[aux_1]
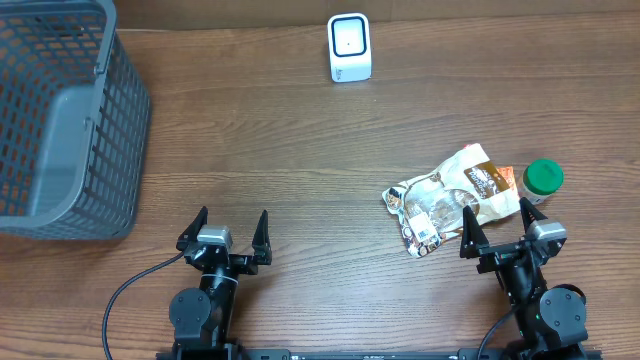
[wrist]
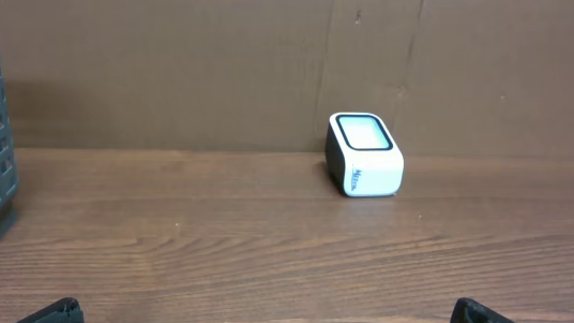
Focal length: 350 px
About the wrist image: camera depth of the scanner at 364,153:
48.5cm.
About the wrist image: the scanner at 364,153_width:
11.1cm.
